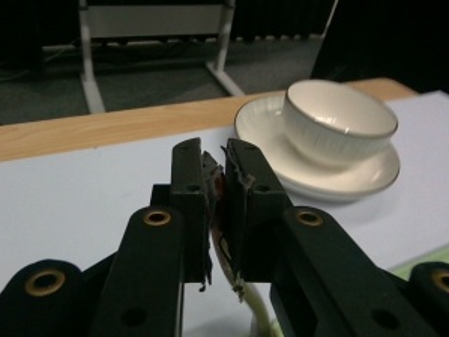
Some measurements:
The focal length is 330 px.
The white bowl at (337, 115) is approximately 10.7 centimetres in width.
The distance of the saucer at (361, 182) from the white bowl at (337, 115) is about 8.9 centimetres.
